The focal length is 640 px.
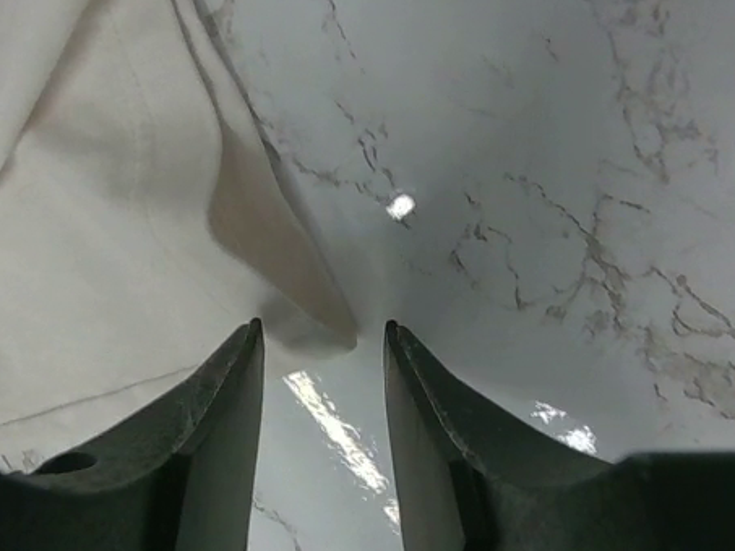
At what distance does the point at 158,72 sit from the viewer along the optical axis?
0.506 feet

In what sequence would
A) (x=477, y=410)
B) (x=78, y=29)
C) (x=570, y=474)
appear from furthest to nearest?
(x=78, y=29)
(x=477, y=410)
(x=570, y=474)

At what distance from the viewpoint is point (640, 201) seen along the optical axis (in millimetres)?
123

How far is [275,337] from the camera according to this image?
0.541ft

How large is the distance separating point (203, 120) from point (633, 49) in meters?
0.096

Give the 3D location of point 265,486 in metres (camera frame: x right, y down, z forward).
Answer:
(-0.030, 0.063, 0.189)

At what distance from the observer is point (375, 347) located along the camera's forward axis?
0.515ft

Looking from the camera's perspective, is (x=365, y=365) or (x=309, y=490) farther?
(x=309, y=490)

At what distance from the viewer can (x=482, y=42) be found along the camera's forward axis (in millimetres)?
123

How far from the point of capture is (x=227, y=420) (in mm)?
97

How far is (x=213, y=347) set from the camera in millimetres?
178

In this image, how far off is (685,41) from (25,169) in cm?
17.5

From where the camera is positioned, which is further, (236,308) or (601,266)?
(236,308)

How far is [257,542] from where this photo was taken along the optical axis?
198 millimetres

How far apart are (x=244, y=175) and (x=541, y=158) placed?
6.9 centimetres

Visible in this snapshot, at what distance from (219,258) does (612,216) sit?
92 mm

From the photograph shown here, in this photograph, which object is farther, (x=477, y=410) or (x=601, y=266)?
(x=601, y=266)

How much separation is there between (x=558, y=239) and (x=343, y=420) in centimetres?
7.4

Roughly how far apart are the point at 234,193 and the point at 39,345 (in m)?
0.106

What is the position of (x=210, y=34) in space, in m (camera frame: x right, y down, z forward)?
(-0.037, -0.057, 0.145)

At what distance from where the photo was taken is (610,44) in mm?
115

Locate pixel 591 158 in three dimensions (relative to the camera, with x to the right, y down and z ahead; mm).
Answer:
(43, -23, 123)

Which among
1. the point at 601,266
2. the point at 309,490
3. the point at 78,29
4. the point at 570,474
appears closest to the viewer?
the point at 570,474
